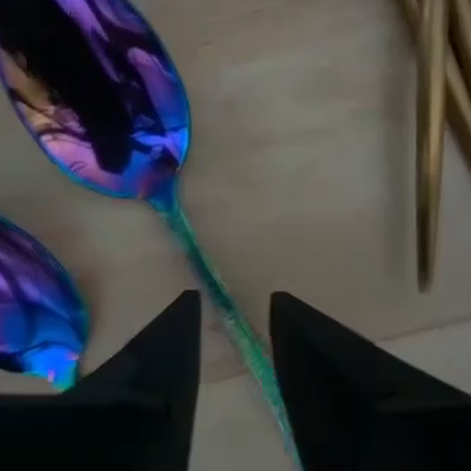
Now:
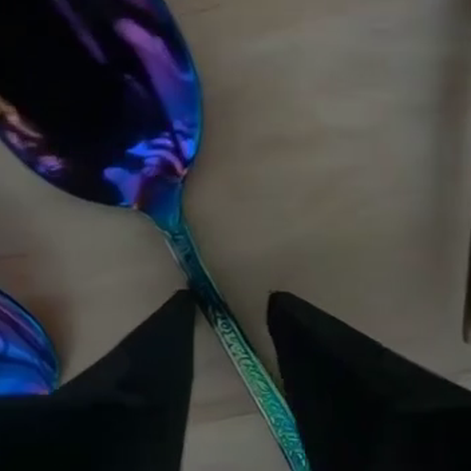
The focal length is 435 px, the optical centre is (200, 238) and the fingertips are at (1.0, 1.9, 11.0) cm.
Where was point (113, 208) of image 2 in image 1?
[122, 198]
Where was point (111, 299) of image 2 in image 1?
[130, 272]
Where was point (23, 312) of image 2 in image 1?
[65, 273]
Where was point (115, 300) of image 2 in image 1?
[132, 273]
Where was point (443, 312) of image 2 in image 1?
[397, 276]
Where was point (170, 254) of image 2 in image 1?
[172, 234]
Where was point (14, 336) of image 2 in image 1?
[61, 293]
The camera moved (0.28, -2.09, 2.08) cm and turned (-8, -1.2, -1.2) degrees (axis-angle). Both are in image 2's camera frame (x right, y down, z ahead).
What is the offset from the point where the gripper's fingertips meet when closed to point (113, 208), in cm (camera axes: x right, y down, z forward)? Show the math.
Match in image 1: (122, 198)
Lens distortion: small
With the camera's turn undone = (122, 198) rotated by (8, 1.2, 1.2) degrees = (131, 134)
Disparity in y = 134 − 208 = -74 px
Pixels from centre = 134 − 238 = -104 px
Depth = (focal length × move down − pixels from centre × move ahead) / disparity = (435 × (-2.09) − (-104) × 2.08) / (-74) = (-909.15 − (-216.32)) / (-74) = -692.83 / (-74) = 9.4 cm
Right of the camera = (x − centre x) × depth / focal length = (113 − 200) × 9.4 / 435 = -1.9 cm
Down from the camera = (y − centre y) × depth / focal length = (208 − 238) × 9.4 / 435 = -0.6 cm
From the fingertips = (right, down, depth) − fingertips = (-1.9, -0.6, 9.4) − (1.0, 1.9, 11.0) = (-2.9, -2.5, -1.6) cm
Between the fingers? no
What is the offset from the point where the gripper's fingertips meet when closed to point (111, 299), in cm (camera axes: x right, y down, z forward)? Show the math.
Match in image 1: (130, 272)
Lens distortion: small
With the camera's turn undone = (130, 272) rotated by (8, 1.2, 1.2) degrees = (139, 210)
Disparity in y = 210 − 299 = -89 px
Pixels from centre = 210 − 238 = -28 px
Depth = (focal length × move down − pixels from centre × move ahead) / disparity = (435 × (-2.09) − (-28) × 2.08) / (-89) = (-909.15 − (-58.24)) / (-89) = -850.91 / (-89) = 9.6 cm
Right of the camera = (x − centre x) × depth / focal length = (111 − 200) × 9.6 / 435 = -2.0 cm
Down from the camera = (y − centre y) × depth / focal length = (299 − 238) × 9.6 / 435 = 1.3 cm
From the fingertips = (right, down, depth) − fingertips = (-2.0, 1.3, 9.6) − (1.0, 1.9, 11.0) = (-3.0, -0.6, -1.4) cm
Between the fingers? maybe
